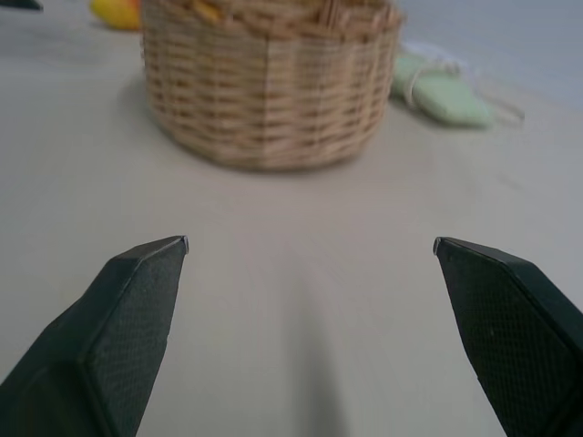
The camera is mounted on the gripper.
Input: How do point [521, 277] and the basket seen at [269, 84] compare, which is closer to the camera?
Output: Point [521, 277].
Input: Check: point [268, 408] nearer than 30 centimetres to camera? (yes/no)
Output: Yes.
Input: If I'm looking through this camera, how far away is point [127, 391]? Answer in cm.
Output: Around 6.4 centimetres.
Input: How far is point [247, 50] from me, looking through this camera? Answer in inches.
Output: Around 8.5 inches.
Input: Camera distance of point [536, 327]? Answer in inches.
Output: Around 2.5 inches.
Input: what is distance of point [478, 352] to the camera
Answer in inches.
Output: Around 3.1 inches.
